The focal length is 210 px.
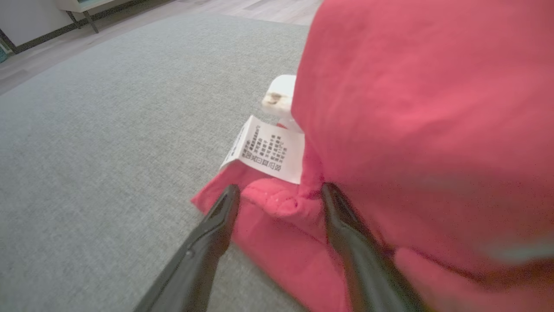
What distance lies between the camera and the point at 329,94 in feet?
0.227

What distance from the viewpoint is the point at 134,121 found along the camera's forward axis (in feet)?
0.536

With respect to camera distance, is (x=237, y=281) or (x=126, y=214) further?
(x=126, y=214)

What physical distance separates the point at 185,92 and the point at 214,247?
0.497 ft

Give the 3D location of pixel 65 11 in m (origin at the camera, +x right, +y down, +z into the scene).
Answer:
(-1.601, -1.221, 1.487)

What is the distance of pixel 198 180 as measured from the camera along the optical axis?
123mm

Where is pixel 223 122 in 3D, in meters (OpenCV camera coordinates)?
(-0.038, -0.036, 0.151)

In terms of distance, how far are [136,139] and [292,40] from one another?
19.2cm

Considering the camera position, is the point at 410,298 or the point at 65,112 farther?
the point at 65,112

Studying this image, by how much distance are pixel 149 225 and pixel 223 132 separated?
7.1 centimetres

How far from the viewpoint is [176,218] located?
11.1cm

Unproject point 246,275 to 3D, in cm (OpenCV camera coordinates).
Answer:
(-1.3, 4.4, 9.1)

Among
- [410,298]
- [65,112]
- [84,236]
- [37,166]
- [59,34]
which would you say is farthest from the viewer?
[59,34]

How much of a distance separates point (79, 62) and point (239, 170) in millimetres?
318

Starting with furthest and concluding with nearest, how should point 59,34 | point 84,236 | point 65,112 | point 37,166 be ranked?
1. point 59,34
2. point 65,112
3. point 37,166
4. point 84,236

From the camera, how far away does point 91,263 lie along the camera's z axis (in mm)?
104

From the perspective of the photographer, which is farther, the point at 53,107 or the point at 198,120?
the point at 53,107

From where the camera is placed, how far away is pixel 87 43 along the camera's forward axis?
1.343 metres

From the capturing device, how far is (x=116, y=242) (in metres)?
0.108

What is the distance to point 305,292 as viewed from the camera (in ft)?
0.267

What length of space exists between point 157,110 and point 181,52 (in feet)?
0.353

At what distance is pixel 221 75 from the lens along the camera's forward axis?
192mm

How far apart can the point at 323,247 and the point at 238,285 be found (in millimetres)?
39
